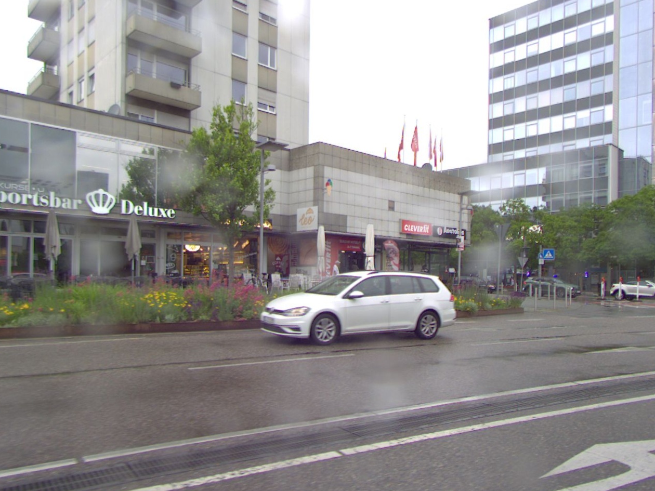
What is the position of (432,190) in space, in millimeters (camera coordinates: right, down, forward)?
(6994, -3522, 34874)

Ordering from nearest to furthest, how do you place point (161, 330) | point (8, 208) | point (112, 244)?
point (161, 330)
point (8, 208)
point (112, 244)

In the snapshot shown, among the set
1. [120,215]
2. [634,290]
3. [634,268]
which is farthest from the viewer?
[634,268]

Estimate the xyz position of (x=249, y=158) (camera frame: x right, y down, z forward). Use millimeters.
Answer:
(-3530, -3734, 23089)

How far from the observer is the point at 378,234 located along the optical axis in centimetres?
3112

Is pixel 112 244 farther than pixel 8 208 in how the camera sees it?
Yes

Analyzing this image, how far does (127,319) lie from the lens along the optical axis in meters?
10.7

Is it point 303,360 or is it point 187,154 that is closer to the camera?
point 303,360

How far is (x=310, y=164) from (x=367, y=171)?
419 cm

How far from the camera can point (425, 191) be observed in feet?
113

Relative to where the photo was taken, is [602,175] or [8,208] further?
[602,175]

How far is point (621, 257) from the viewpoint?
51.0m

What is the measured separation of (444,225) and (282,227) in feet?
41.9

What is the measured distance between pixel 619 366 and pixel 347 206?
70.6ft

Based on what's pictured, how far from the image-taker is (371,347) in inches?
416

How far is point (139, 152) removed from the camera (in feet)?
78.1

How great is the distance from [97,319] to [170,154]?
18771mm

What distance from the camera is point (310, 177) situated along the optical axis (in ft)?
90.9

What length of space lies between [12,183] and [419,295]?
685 inches

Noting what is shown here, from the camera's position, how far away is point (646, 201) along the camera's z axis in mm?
51967

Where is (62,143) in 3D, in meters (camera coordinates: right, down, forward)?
(-11.30, -4.18, 21.46)

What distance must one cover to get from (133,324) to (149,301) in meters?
0.89

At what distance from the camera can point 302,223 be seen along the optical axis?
91.6 ft
